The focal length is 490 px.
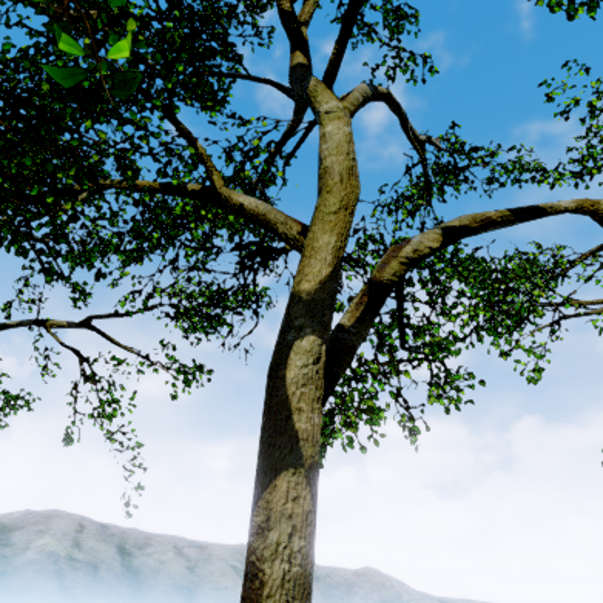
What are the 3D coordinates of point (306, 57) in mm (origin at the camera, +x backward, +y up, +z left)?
(-11047, 5737, -85)

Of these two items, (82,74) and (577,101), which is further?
(577,101)

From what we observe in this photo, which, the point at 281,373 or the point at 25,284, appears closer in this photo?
the point at 281,373

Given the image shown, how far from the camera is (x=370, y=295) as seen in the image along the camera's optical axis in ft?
24.5

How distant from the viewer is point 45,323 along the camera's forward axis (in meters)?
22.3

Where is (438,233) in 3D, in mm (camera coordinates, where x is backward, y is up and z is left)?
(-8184, 1160, -2195)

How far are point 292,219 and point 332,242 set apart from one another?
4.05 feet

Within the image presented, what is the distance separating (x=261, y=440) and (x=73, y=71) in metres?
5.00

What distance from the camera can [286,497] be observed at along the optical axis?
18.5ft

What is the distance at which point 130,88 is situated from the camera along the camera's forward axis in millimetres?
1577

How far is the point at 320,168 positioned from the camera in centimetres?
818

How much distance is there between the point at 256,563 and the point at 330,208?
4723mm

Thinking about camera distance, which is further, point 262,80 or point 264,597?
point 262,80

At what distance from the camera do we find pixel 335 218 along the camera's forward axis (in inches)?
292

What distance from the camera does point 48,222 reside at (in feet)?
28.9

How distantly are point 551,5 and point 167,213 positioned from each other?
8.94 metres

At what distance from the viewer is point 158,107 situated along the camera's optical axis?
26.4 ft

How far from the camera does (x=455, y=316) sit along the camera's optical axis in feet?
57.4

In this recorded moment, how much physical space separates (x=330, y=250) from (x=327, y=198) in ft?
3.24

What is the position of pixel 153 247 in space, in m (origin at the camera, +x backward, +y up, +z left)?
(-11.07, 1.30, 3.45)

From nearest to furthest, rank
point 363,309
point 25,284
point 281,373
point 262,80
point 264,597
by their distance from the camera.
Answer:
point 264,597 → point 281,373 → point 363,309 → point 262,80 → point 25,284

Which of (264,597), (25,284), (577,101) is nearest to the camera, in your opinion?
(264,597)

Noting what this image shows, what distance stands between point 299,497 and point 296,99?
11.4 m
